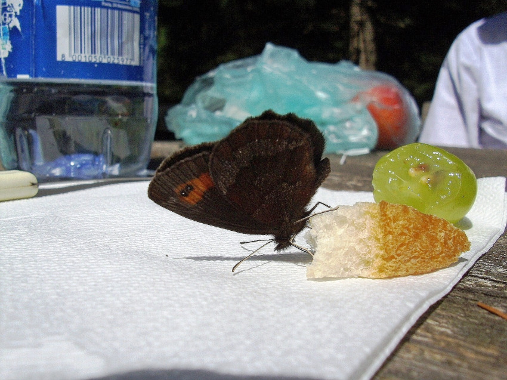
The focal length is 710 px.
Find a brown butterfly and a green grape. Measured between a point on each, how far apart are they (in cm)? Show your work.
Brown butterfly: pixel (248, 178), depth ≈ 14.2 cm
Green grape: pixel (425, 181), depth ≈ 15.8 cm
Difference across the image ≈ 3.9 cm
Depth difference = 15.8 - 14.2 = 1.6 cm
Distance = √(difference across the image² + depth difference²) = √(3.9² + 1.6²) = 4.2 cm
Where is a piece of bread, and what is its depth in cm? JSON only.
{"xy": [382, 241], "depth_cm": 13.8}
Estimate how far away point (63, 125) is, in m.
0.212
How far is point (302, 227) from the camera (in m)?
0.149
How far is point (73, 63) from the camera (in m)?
0.185
